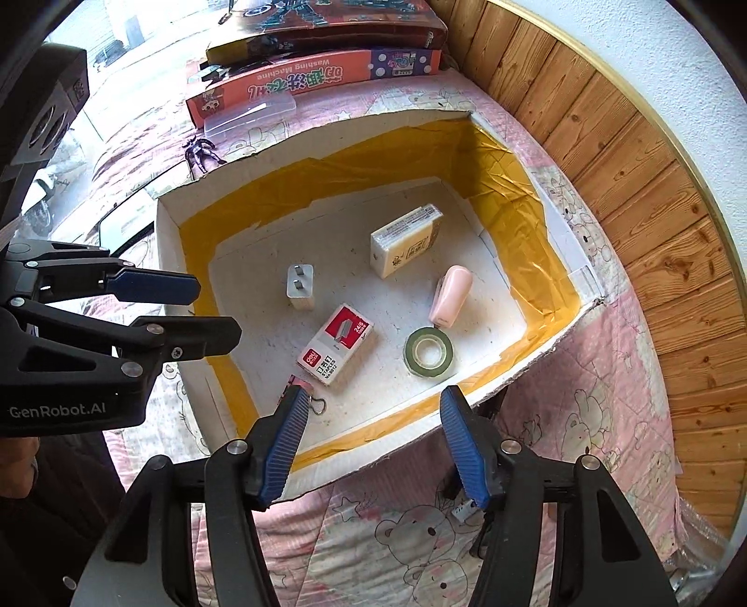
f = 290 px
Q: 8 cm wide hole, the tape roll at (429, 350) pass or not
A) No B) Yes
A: B)
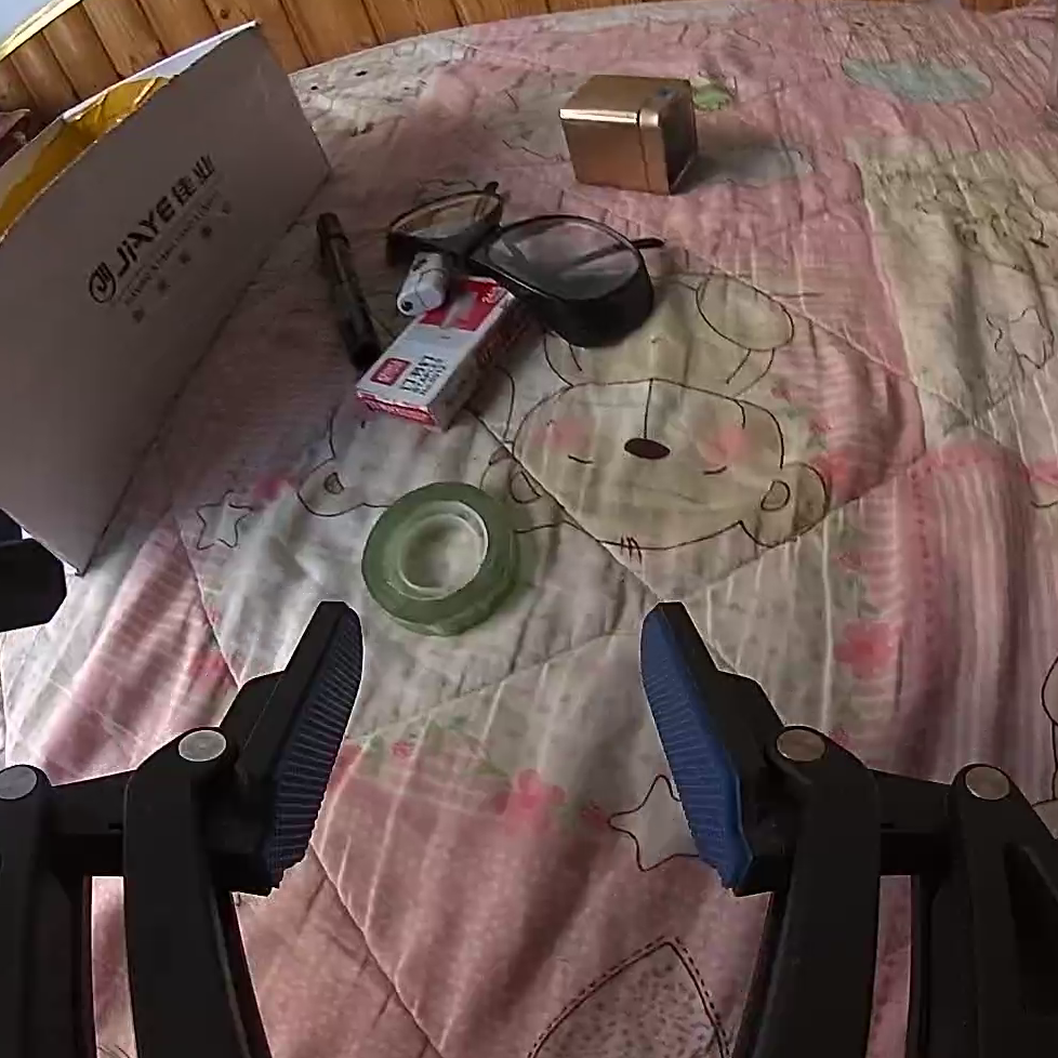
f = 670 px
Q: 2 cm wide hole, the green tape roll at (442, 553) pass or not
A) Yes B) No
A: B)
